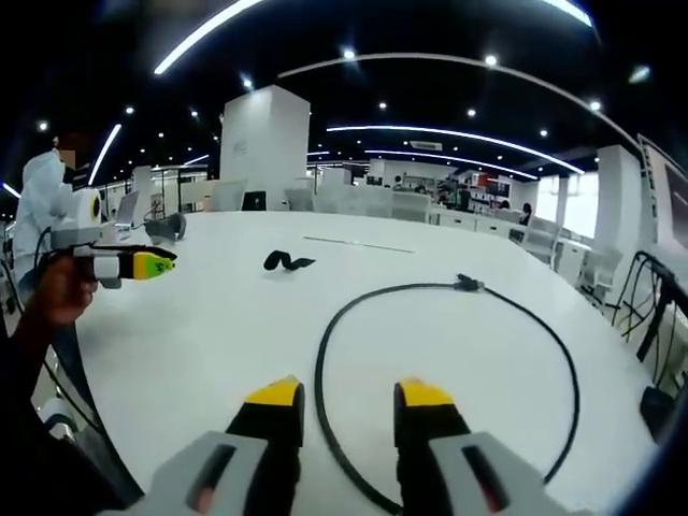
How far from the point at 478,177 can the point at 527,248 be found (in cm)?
484.8

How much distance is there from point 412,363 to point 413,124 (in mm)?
5723

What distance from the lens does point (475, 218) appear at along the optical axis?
2148 millimetres

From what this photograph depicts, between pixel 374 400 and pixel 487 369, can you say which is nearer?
pixel 374 400

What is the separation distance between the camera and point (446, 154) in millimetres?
5436

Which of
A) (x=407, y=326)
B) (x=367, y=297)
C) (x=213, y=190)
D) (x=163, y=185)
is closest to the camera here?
(x=407, y=326)

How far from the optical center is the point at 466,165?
5.466 meters

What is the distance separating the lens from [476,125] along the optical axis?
3596 millimetres

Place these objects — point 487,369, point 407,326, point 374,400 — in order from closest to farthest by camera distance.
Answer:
1. point 374,400
2. point 487,369
3. point 407,326

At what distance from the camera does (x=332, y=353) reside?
195 mm

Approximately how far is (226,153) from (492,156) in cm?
683.7

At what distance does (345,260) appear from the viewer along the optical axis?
1.473ft

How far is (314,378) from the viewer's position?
0.158 metres

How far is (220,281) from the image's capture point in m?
0.328

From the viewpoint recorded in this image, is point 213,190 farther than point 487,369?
Yes

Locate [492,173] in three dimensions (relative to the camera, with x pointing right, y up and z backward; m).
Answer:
(4.475, 3.093, -5.344)

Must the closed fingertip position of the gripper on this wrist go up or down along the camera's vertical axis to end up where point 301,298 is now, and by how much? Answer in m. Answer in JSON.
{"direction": "up", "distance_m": 0.024}

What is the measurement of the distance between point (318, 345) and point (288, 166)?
140.73 inches

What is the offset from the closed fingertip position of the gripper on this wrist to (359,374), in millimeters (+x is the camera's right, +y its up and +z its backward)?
(-1, -25, -43)

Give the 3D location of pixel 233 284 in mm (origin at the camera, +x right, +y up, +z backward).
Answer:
(-174, -15, -321)

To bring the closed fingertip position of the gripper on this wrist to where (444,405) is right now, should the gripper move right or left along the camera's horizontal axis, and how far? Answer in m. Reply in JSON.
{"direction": "right", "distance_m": 0.028}

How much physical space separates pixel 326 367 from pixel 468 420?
12.2 centimetres

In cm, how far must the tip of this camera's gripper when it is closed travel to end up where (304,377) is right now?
6.3

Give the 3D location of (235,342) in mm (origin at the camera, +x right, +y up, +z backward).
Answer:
(-107, -66, -195)

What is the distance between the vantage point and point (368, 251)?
1.721 feet

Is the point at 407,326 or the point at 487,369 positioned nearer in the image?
the point at 487,369

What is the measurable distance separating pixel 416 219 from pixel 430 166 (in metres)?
4.405
